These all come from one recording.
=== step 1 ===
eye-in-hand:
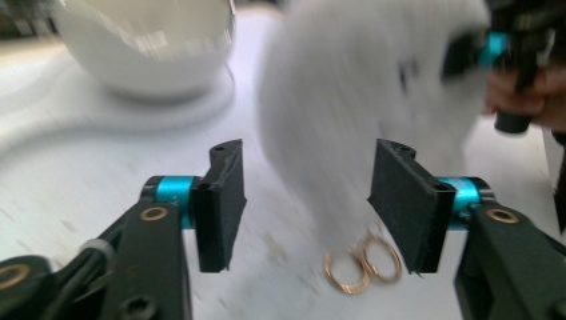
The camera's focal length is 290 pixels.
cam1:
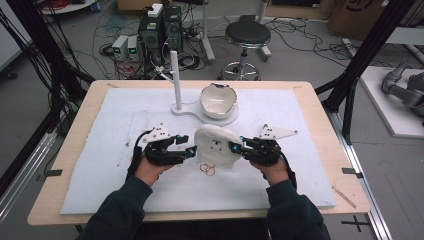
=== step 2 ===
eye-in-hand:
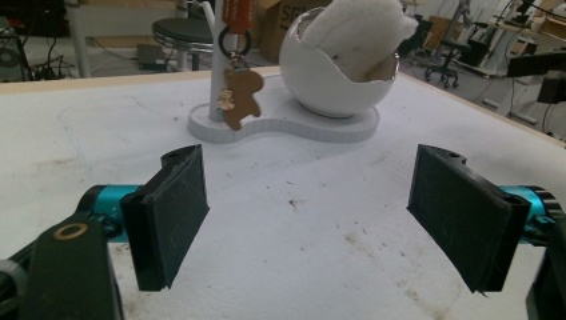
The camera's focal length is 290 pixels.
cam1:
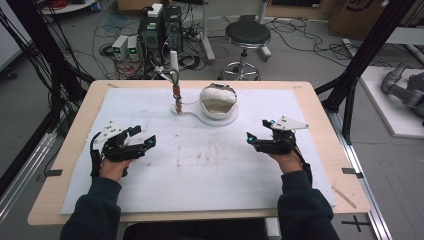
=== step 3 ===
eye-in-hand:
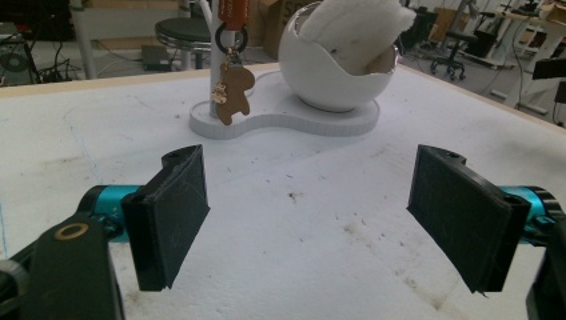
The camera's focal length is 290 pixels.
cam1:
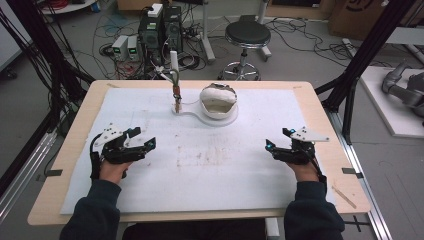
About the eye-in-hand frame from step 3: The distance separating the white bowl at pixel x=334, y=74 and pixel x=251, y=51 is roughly 105 inches.
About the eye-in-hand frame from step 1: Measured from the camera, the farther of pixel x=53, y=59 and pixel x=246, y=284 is pixel x=53, y=59.
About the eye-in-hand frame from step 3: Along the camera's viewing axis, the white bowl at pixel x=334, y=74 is 11 inches out.
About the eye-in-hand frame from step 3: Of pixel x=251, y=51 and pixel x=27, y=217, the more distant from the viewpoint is pixel x=251, y=51.
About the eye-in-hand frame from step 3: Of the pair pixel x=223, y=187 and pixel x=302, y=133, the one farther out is pixel x=302, y=133.
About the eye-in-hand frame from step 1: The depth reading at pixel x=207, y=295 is 6 inches.
